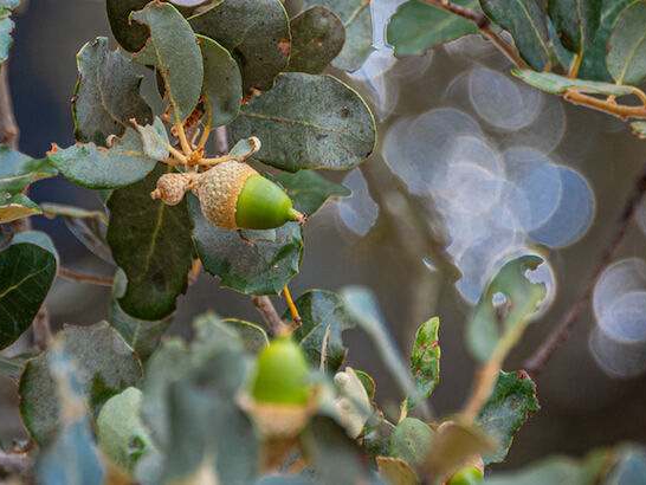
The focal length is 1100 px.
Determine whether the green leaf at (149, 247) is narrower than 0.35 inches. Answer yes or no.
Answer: No.
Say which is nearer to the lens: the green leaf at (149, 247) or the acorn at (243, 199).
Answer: Should be the acorn.
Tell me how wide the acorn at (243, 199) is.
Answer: Somewhere near 0.5 inches.
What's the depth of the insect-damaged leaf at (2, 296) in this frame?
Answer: About 9.7 inches from the camera.
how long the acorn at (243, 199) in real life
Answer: Approximately 0.9 inches.
